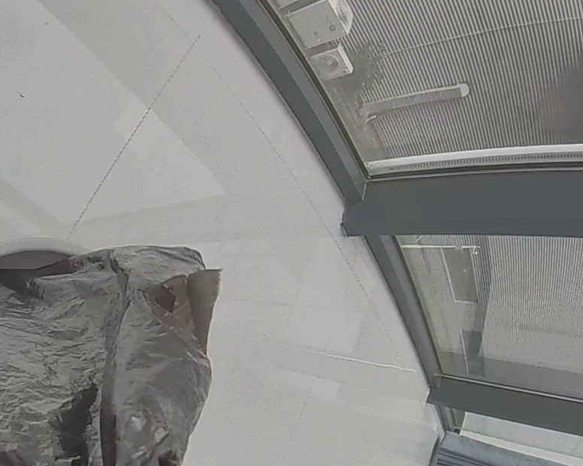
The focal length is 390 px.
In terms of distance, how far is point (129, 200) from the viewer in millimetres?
554

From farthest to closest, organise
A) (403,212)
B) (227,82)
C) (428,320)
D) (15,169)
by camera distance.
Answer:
(428,320) > (403,212) > (227,82) > (15,169)

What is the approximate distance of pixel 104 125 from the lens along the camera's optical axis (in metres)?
0.53

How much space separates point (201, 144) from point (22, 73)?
1.067 ft

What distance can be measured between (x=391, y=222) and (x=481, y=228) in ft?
0.71

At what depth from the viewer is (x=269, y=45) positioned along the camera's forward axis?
2.672 ft

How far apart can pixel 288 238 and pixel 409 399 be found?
48.84 inches

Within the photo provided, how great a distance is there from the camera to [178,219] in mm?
634

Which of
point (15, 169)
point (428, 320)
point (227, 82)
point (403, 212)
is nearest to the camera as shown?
point (15, 169)

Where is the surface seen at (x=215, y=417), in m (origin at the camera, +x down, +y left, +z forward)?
(0.346, 0.127, 0.688)

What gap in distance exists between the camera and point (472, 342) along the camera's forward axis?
5.633 feet

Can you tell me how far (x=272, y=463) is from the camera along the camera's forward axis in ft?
2.79

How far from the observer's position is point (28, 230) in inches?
16.51

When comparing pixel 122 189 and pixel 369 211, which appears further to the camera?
pixel 369 211

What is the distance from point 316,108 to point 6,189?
703mm

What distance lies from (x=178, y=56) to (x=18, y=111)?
320 millimetres

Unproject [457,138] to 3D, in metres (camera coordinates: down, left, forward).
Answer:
(-0.225, -0.398, 0.974)

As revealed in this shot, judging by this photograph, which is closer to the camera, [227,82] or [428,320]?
[227,82]

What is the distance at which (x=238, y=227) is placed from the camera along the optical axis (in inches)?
29.89

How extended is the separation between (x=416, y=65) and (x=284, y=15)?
0.29 meters

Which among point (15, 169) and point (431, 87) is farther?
point (431, 87)

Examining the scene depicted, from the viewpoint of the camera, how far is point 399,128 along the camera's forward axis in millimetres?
1004

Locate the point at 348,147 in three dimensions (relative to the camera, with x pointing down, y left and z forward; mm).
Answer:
(-217, -149, 1062)
